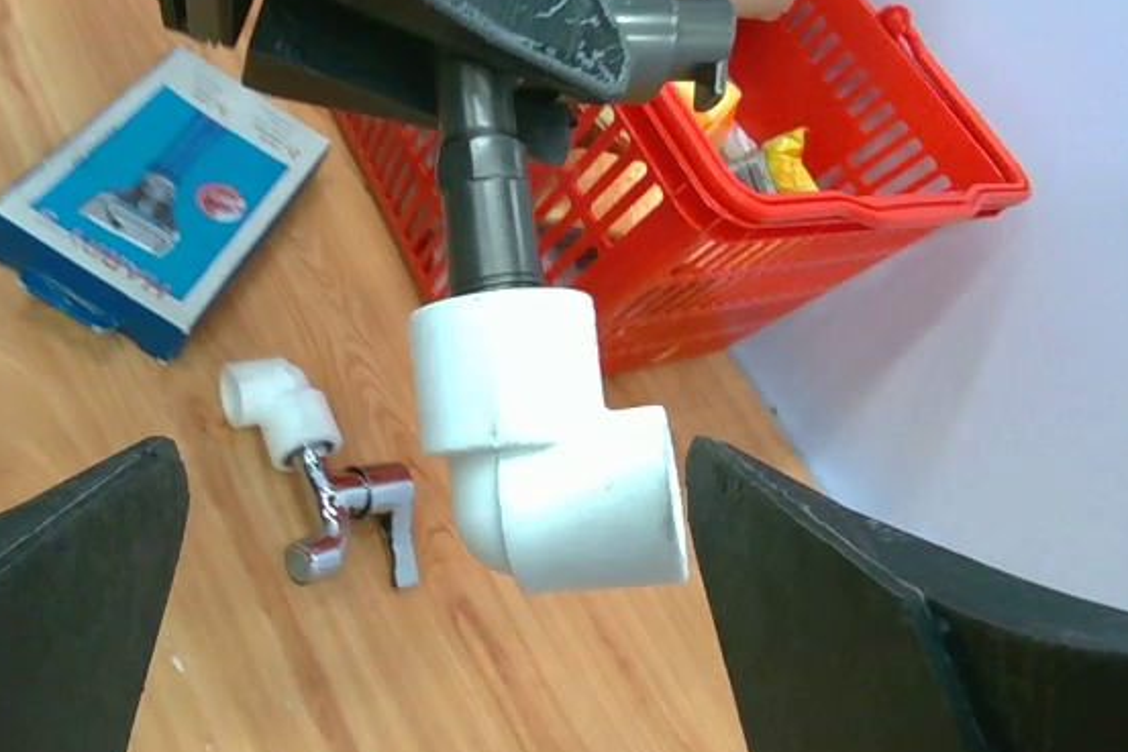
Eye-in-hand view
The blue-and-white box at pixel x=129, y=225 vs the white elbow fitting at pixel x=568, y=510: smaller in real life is the white elbow fitting.
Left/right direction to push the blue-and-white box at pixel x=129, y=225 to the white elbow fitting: right.
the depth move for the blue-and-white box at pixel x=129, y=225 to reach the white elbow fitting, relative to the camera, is closer
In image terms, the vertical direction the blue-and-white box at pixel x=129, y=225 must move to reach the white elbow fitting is down.
